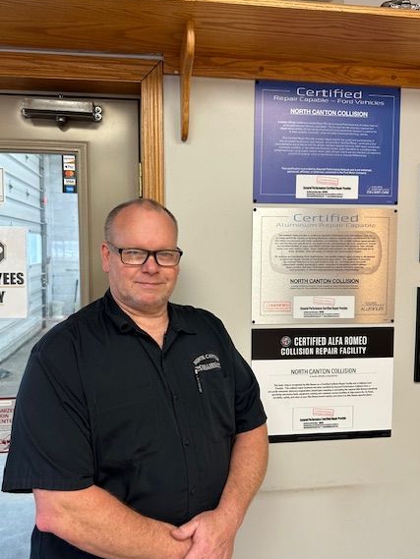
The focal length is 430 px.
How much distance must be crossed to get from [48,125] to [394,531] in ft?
6.27

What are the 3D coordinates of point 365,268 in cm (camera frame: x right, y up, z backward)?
(55, 4, -151)

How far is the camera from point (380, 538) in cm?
160

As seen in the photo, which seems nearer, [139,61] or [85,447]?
[85,447]

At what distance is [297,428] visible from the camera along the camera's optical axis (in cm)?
152

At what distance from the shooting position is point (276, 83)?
1412mm

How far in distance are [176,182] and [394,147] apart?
0.78 metres

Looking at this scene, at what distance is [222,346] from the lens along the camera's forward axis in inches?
47.1

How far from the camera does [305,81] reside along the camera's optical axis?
1420mm

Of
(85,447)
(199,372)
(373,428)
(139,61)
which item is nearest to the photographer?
(85,447)

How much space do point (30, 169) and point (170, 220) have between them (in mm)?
647

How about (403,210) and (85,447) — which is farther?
(403,210)

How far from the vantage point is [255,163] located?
142 centimetres

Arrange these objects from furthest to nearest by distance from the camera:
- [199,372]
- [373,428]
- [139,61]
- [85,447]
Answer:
[373,428], [139,61], [199,372], [85,447]

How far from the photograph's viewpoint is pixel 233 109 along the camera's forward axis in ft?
4.59

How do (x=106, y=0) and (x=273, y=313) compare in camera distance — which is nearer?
(x=106, y=0)

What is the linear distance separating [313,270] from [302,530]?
3.06ft

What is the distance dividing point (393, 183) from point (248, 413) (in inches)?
37.0

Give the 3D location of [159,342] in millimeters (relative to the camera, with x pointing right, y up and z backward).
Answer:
(-129, -161, -1095)

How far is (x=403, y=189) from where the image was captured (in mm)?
1509

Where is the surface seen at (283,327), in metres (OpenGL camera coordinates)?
(0.25, -0.17, -1.48)

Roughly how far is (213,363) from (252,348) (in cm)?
37

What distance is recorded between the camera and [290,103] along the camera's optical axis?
1.43 m
